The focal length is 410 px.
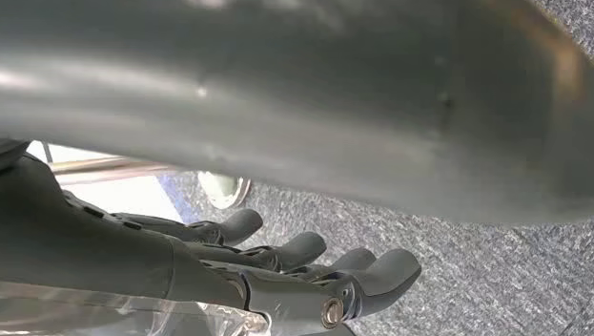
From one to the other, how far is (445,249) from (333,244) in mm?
298

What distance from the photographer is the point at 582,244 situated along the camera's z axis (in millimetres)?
546

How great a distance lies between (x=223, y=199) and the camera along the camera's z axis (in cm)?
129.1

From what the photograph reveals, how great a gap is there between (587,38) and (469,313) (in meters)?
0.46

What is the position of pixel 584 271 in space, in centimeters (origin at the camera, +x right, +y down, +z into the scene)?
(38.9, 14.0, 54.8)

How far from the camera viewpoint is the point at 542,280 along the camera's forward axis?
1.948 feet

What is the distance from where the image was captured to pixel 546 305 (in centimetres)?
59.2

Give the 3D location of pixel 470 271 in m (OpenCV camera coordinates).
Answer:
(0.290, 0.172, 0.685)

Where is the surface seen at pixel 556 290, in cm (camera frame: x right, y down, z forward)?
(36.9, 17.4, 58.0)

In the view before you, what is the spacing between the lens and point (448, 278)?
72.0 centimetres

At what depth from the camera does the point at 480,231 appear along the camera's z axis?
2.170 ft

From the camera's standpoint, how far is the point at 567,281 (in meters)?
0.57

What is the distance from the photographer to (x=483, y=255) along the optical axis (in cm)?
66.3

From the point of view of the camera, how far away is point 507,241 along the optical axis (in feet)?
2.06
